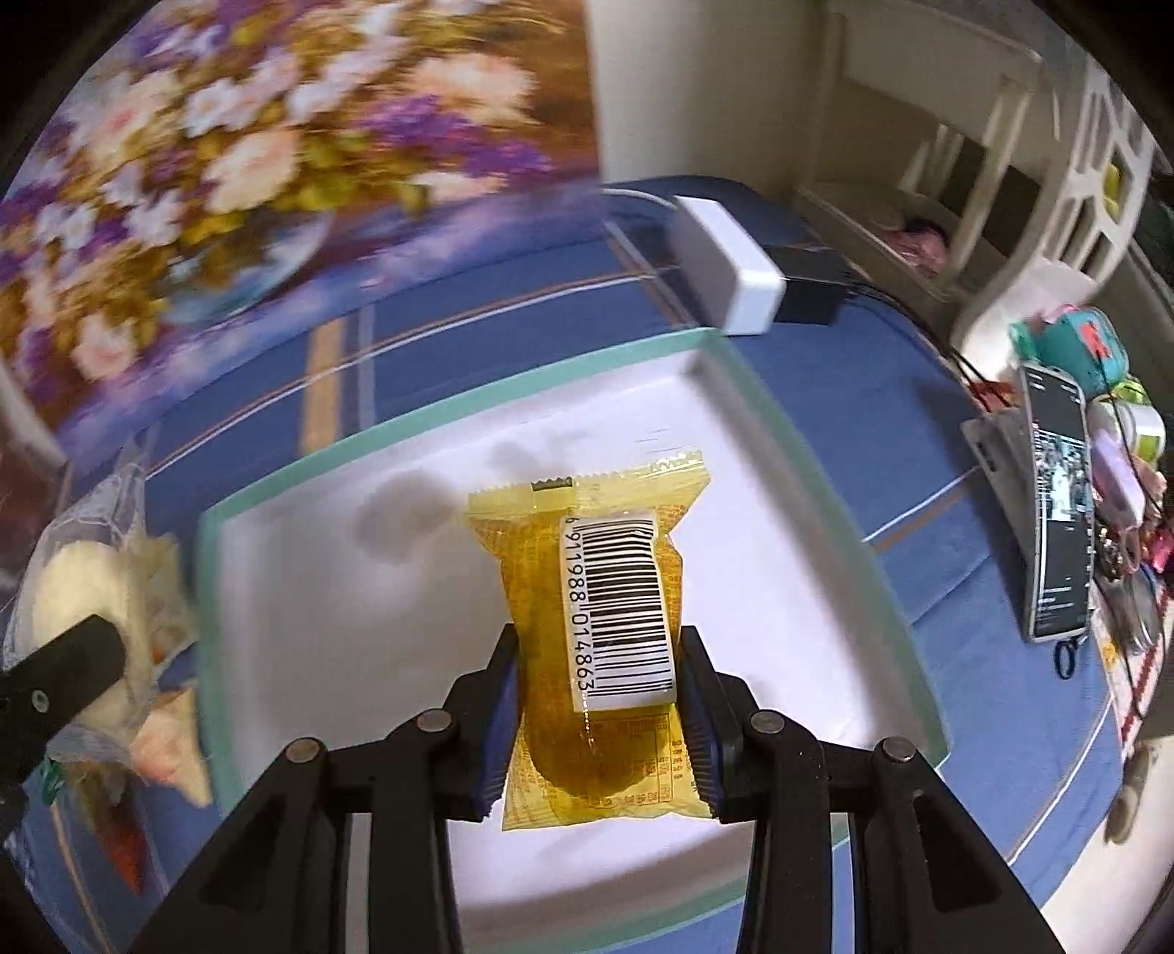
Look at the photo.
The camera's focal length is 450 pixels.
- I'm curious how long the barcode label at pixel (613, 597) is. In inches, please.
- approximately 1.7 in
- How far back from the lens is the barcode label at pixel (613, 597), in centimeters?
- approximately 9.9 cm
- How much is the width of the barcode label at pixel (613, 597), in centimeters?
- approximately 2.2 cm
